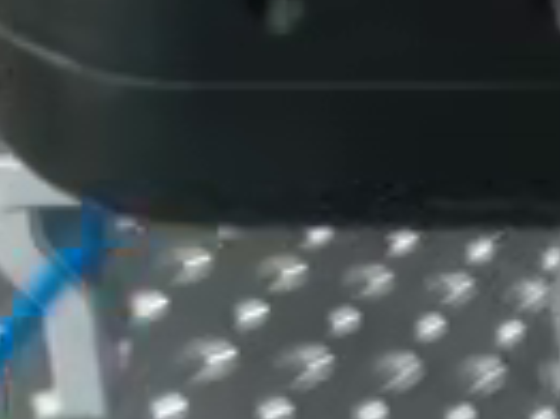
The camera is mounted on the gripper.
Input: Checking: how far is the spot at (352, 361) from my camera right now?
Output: That's 23.3 centimetres.
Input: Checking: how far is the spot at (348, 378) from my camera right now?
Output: That's 23.0 centimetres.
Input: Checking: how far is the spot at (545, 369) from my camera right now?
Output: That's 25.6 centimetres.
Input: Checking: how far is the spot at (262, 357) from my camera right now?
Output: That's 22.3 centimetres.
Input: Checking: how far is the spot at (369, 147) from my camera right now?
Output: That's 8.9 centimetres.
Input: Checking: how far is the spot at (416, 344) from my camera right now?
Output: That's 24.3 centimetres.
